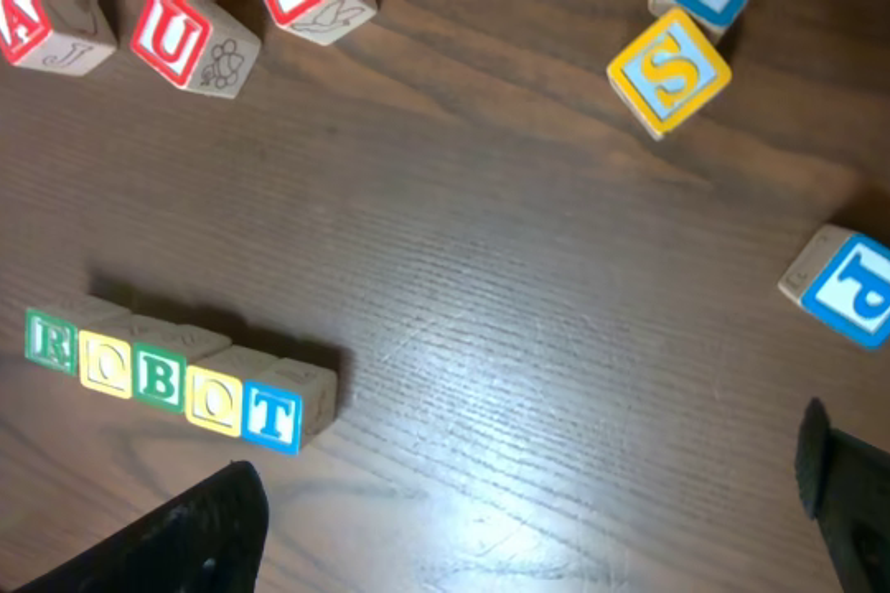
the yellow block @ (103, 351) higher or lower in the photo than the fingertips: higher
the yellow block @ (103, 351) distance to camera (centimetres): 25
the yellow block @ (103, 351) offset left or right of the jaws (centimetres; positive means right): -20
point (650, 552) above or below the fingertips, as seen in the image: below
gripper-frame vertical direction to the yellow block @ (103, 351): down
